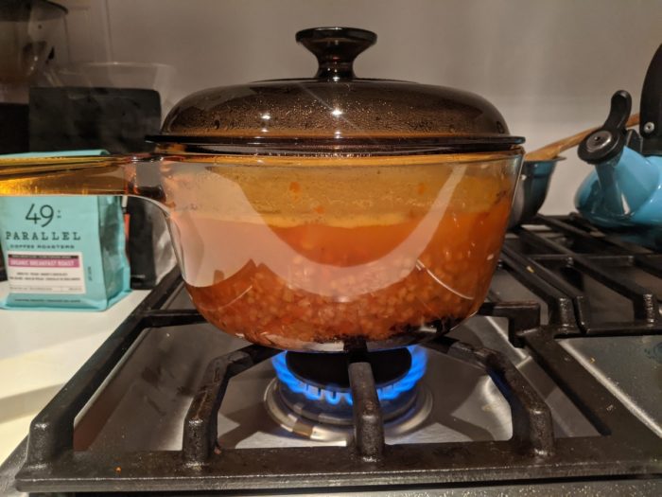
Figure out the length of the stove burner cap at (332, 388). Answer in centimetres. Format: JSON Answer: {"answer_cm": 9.5}
What is the Euclidean distance between the burner grate leg at (513, 392) and the stove burner cap at (332, 388) (centimetres)? Format: JSON Answer: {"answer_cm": 11.0}
length the blue flame at (347, 397) please
Answer in centimetres. Format: JSON Answer: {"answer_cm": 8.7}
Set the gripper width for the burner grate leg at (513, 392): how wide is it (centimetres)? Format: JSON Answer: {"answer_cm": 1.4}
